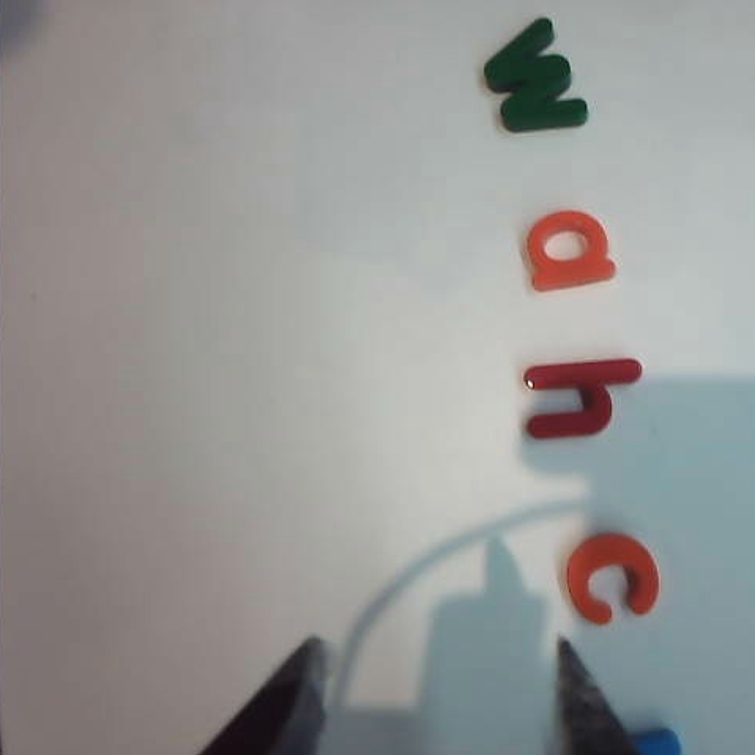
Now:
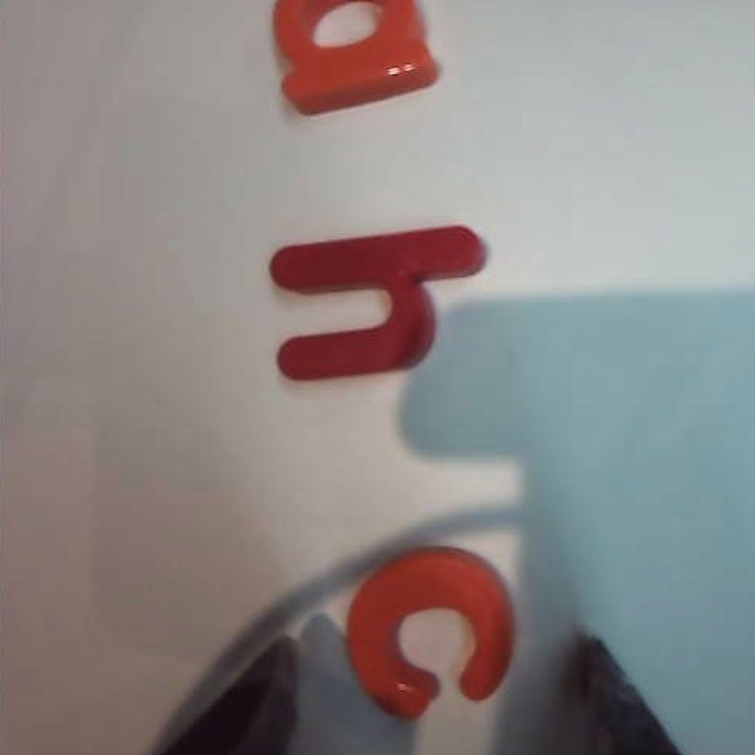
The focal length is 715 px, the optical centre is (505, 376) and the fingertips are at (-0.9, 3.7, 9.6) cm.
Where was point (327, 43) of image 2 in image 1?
[556, 258]
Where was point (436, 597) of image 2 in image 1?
[615, 558]
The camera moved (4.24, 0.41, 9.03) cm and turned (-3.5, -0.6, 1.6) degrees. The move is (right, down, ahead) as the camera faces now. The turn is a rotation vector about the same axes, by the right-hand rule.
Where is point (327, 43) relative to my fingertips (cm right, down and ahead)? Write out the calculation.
Match in image 1: (556, 258)
Lens distortion: small
Corrected for the turn = (556, 258) rotated by (3.5, 0.6, -1.6) degrees = (560, 211)
Disparity in x = 560 - 327 = 233 px
Pixels from centre = 560 - 505 = 55 px
Depth = (focal length * move right - pixels from centre * move ahead) / disparity = (715 * 4.24 - 55 * 9.03) / 233 = (3031.6 - 496.65) / 233 = 2534.95 / 233 = 10.9 cm
Right of the camera = (x - centre x) * depth / focal length = (327 - 505) * 10.9 / 715 = -2.7 cm
Down from the camera = (y - centre y) * depth / focal length = (43 - 376) * 10.9 / 715 = -5.1 cm
Offset = (right, down, depth) - fingertips = (-2.7, -5.1, 10.9) - (-0.9, 3.7, 9.6) = (-1.8, -8.8, 1.3) cm
Is that point where the fingertips would close? no
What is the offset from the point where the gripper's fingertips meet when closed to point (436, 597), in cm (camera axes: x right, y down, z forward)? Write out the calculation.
Match in image 1: (615, 558)
Lens distortion: small
Corrected for the turn = (615, 558) rotated by (3.5, 0.6, -1.6) degrees = (626, 509)
Disparity in x = 626 - 436 = 190 px
Pixels from centre = 626 - 505 = 121 px
Depth = (focal length * move right - pixels from centre * move ahead) / disparity = (715 * 4.24 - 121 * 9.03) / 190 = (3031.6 - 1092.63) / 190 = 1938.97 / 190 = 10.2 cm
Right of the camera = (x - centre x) * depth / focal length = (436 - 505) * 10.2 / 715 = -1.0 cm
Down from the camera = (y - centre y) * depth / focal length = (597 - 376) * 10.2 / 715 = 3.2 cm
Offset = (right, down, depth) - fingertips = (-1.0, 3.2, 10.2) - (-0.9, 3.7, 9.6) = (-0.1, -0.5, 0.6) cm
Is that point where the fingertips would close? maybe
